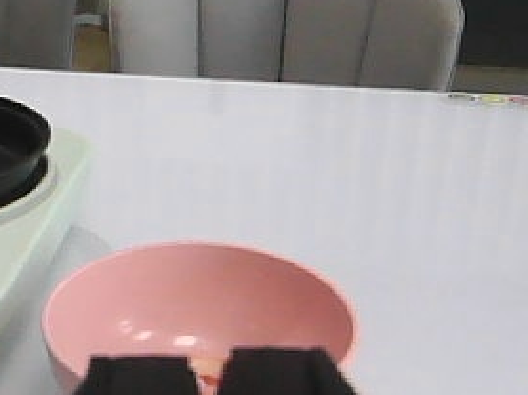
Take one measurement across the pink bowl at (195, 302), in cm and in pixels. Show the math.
True span ≈ 12.9 cm
Edges: (42, 323), (353, 323)
Apparent span = 353 − 42 = 311 px
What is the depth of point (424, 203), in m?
0.66
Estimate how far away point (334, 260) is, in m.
0.57
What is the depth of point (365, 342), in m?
0.49
